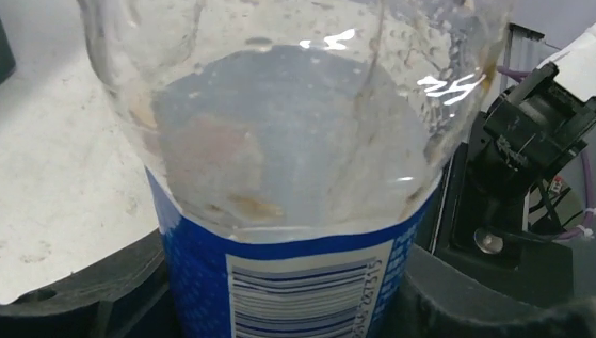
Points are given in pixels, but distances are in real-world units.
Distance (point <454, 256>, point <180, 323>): 39.8 cm
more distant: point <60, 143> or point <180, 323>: Point <60, 143>
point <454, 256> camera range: 45.1 cm
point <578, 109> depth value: 38.0 cm
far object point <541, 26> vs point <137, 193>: Point <541, 26>
